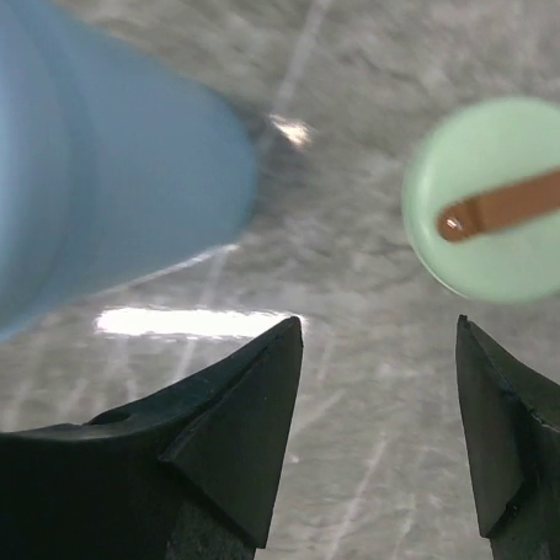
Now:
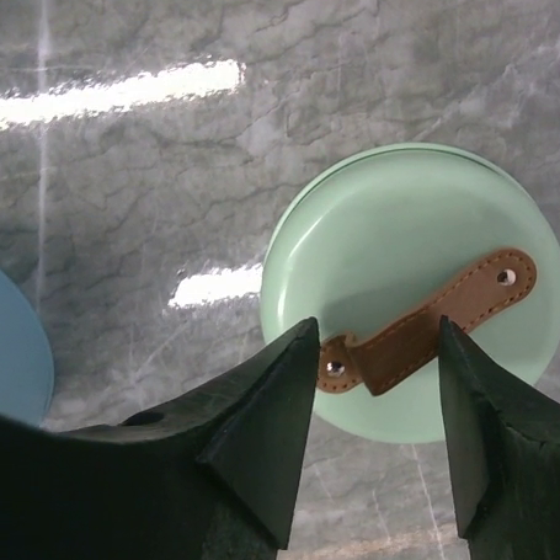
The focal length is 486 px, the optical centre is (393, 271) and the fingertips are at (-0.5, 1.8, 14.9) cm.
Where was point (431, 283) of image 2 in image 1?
[530, 174]
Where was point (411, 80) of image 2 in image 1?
[533, 60]
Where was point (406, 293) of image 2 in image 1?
[513, 178]
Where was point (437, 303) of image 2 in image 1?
[535, 184]
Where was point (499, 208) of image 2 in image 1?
out of view
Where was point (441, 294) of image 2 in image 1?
[538, 180]
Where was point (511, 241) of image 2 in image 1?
out of view
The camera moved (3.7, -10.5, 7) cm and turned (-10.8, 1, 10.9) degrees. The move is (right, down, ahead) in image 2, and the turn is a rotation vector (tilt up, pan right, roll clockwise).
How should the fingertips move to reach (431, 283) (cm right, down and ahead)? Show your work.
Match in image 1: (530, 174)
Lens distortion: small
With the camera's turn undone = (530, 174) rotated by (10.8, -1, -10.9) degrees = (498, 49)
Disparity in y = 49 - 283 = -234 px
Pixels from centre = 49 - 271 = -222 px
Depth = (focal length * move down - pixels from centre * move ahead) / disparity = (486 * (-10.5) - (-222) * 7) / (-234) = (-5103 - (-1554)) / (-234) = -3549 / (-234) = 15.2 cm
Right of the camera = (x - centre x) * depth / focal length = (431 - 393) * 15.2 / 486 = 1.2 cm
Down from the camera = (y - centre y) * depth / focal length = (283 - 271) * 15.2 / 486 = 0.4 cm
Offset = (right, down, depth) - fingertips = (1.2, 0.4, 15.2) - (-0.5, 1.8, 14.9) = (1.7, -1.4, 0.3) cm
Is that point where the fingertips would close? maybe
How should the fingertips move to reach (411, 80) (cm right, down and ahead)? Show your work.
Match in image 1: (533, 60)
Lens distortion: small
With the camera's turn undone = (533, 60) rotated by (10.8, -1, -10.9) degrees = (483, -84)
Disparity in y = -84 - 80 = -164 px
Pixels from centre = -84 - 271 = -355 px
Depth = (focal length * move down - pixels from centre * move ahead) / disparity = (486 * (-10.5) - (-355) * 7) / (-164) = (-5103 - (-2485)) / (-164) = -2618 / (-164) = 16.0 cm
Right of the camera = (x - centre x) * depth / focal length = (411 - 393) * 16.0 / 486 = 0.6 cm
Down from the camera = (y - centre y) * depth / focal length = (80 - 271) * 16.0 / 486 = -6.3 cm
Offset = (right, down, depth) - fingertips = (0.6, -6.3, 16.0) - (-0.5, 1.8, 14.9) = (1.1, -8.1, 1.1) cm
Is that point where the fingertips would close? no
